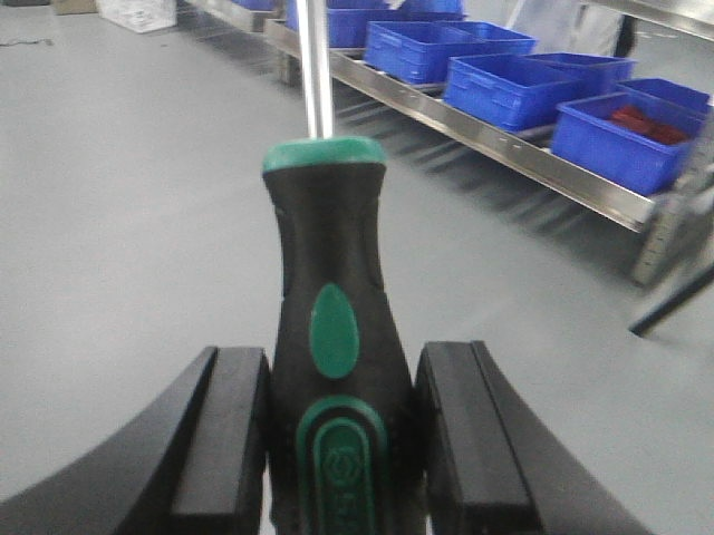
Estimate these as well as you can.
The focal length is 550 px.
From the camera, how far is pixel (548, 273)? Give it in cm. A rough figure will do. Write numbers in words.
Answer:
One hundred eighty-four centimetres
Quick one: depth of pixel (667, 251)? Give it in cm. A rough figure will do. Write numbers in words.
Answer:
One hundred seventy-three centimetres
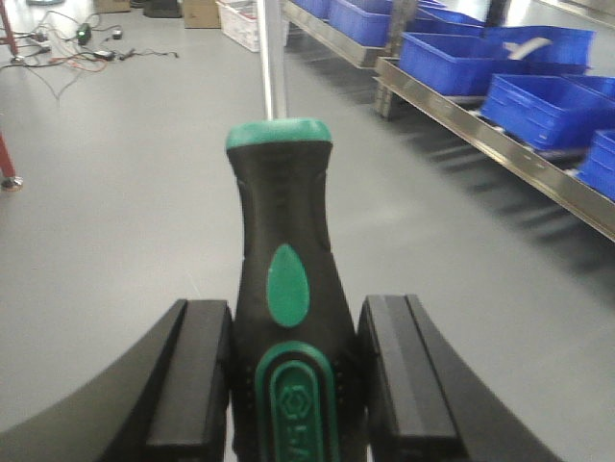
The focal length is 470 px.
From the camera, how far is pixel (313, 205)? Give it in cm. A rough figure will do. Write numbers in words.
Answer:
Eleven centimetres
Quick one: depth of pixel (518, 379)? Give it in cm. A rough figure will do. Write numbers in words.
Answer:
One hundred thirty-five centimetres
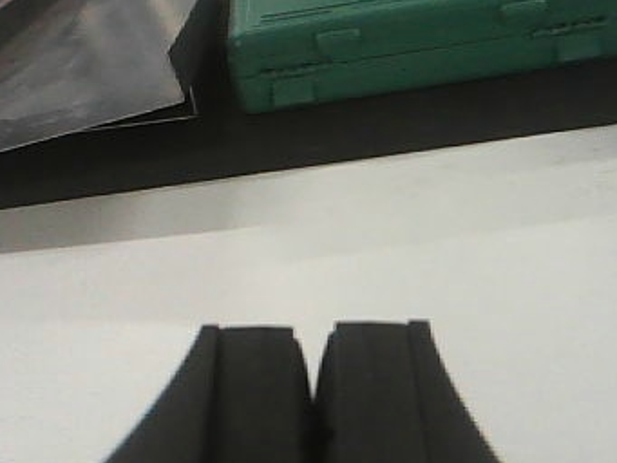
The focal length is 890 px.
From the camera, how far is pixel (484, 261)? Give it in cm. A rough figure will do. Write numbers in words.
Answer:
Fifty-eight centimetres
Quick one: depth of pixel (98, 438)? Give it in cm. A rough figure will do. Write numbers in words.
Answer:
Forty-eight centimetres
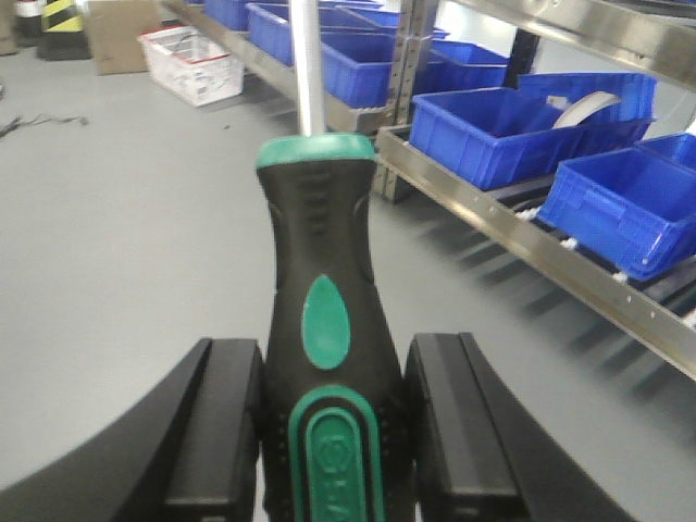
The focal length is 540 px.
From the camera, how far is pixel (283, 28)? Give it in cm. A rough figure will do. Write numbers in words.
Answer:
Two hundred seven centimetres
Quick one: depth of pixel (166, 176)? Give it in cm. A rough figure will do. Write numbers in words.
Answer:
Two hundred thirteen centimetres
